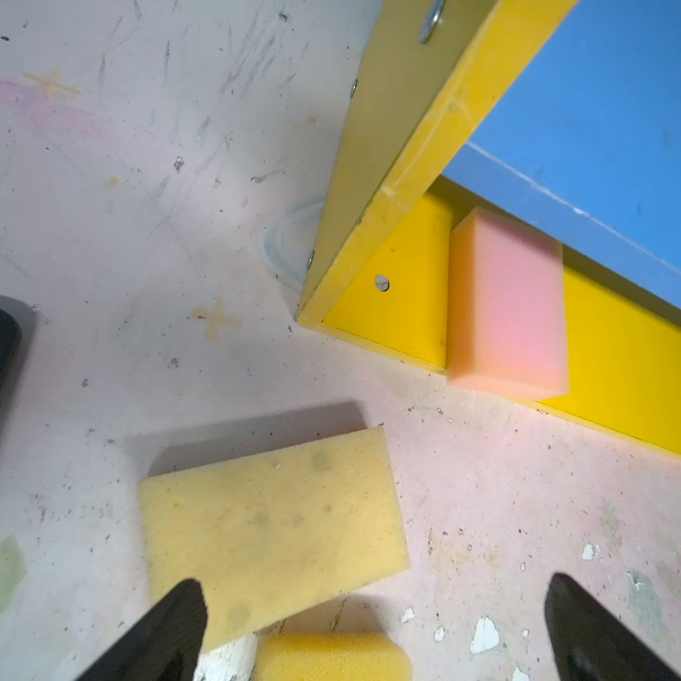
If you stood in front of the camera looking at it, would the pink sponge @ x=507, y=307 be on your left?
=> Yes.
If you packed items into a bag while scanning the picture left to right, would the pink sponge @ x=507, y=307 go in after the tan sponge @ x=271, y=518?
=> Yes.
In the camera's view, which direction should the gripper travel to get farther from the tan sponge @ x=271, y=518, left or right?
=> Right.
